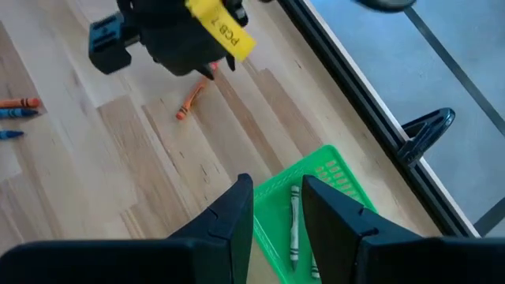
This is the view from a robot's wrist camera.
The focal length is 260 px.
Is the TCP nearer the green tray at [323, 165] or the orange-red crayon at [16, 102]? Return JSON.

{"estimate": "green tray"}

